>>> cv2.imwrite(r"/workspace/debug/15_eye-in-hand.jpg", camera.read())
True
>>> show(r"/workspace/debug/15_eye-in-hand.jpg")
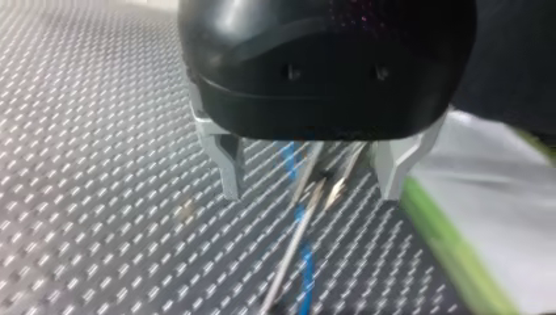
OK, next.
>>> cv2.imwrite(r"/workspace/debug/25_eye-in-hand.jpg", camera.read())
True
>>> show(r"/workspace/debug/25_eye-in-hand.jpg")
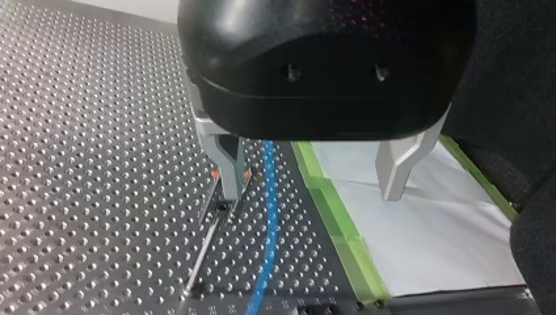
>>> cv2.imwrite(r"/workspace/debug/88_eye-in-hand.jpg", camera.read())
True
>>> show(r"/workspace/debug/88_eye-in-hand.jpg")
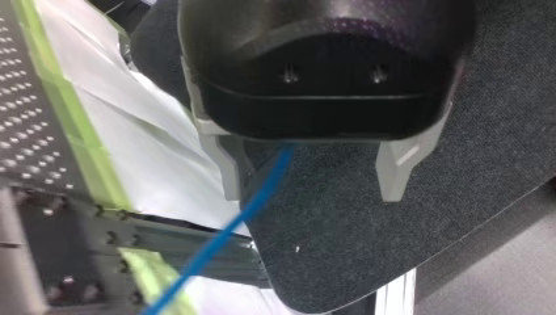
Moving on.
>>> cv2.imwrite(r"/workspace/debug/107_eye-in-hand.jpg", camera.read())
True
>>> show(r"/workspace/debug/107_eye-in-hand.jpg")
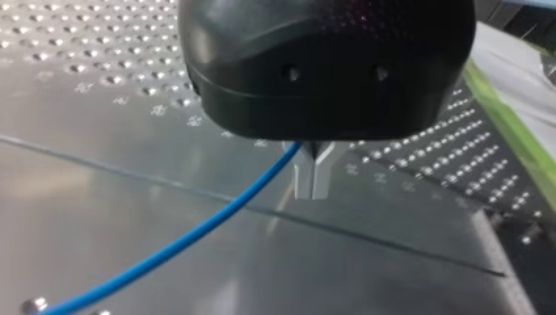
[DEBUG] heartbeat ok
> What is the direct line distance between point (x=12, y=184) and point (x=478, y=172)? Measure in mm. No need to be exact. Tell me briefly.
296 mm
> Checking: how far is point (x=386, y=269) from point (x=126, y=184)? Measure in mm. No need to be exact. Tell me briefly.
About 128 mm apart.
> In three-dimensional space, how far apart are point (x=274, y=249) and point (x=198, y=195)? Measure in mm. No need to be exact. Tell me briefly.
roughly 44 mm
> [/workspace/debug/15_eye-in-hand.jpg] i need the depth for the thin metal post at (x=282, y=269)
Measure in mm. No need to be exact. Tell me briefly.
260 mm or so.
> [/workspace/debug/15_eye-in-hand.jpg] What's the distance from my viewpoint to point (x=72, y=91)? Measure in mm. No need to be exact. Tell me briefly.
Approximately 440 mm.
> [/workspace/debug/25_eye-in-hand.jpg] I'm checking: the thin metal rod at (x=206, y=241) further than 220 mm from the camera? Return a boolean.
true
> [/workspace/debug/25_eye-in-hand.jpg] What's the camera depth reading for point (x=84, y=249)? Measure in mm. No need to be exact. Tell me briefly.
The camera is 391 mm from point (x=84, y=249).
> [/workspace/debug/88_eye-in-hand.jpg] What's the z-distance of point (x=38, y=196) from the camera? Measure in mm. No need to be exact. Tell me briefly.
Looks like 298 mm.
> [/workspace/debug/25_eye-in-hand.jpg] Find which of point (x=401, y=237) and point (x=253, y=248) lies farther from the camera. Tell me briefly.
The more distant is point (x=401, y=237).
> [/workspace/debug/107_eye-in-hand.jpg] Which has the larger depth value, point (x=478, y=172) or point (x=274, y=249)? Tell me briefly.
Point (x=478, y=172) is farther.
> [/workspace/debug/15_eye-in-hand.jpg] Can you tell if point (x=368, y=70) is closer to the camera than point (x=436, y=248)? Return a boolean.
true
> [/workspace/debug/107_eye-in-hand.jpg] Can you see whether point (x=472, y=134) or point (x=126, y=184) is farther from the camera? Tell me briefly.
Probably point (x=472, y=134).
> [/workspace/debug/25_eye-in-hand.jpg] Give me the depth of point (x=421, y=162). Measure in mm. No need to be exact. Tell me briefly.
806 mm or so.
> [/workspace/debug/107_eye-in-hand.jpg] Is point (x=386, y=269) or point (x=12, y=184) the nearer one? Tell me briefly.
Closer: point (x=12, y=184)
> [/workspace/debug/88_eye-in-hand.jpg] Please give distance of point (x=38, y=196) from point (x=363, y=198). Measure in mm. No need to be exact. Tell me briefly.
It comes to 450 mm.
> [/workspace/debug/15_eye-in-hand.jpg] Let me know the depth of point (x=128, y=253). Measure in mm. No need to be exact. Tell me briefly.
Point (x=128, y=253) sits about 293 mm away.
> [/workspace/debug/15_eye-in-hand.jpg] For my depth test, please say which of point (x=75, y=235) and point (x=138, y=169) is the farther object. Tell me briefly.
Point (x=138, y=169), I'd say.
